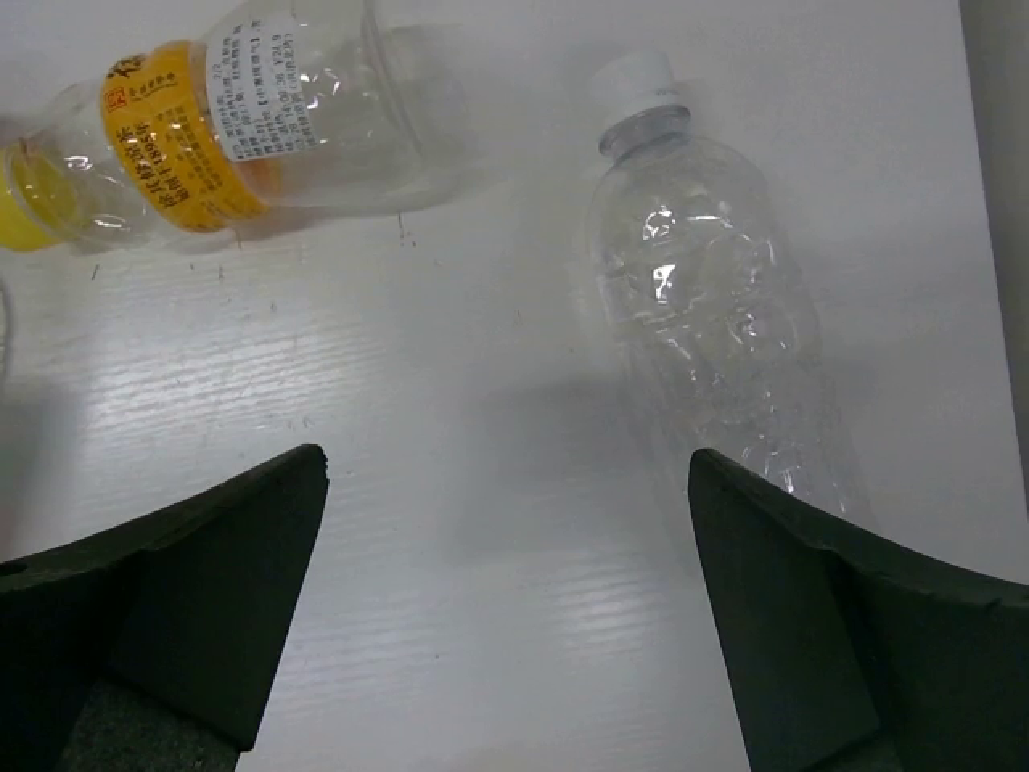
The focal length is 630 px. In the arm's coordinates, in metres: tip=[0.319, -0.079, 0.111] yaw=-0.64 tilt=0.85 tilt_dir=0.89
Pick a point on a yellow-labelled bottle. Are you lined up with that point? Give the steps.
Yellow-labelled bottle: pixel (225, 129)
Going straight down, the gripper lands at: (504, 426)
Error right in the image ≈ -0.080 m
Error up in the image ≈ 0.091 m
Image right, in the arm's axes = (cos(yaw), sin(yaw)) = (cos(-0.64), sin(-0.64)) = (0.802, -0.597)
Image up, in the arm's axes = (-sin(yaw), cos(yaw)) = (0.597, 0.802)
Move = error right · image right + error up · image up = -0.080 · (0.802, -0.597) + 0.091 · (0.597, 0.802) = (-0.010, 0.121) m
New position = tip + move = (0.319, -0.079) + (-0.010, 0.121) = (0.309, 0.042) m
Distance to move = √((-0.010)² + 0.121²) = 0.121 m
Lined up (within 0.02 m)? 0.121 ≥ 0.02, so no
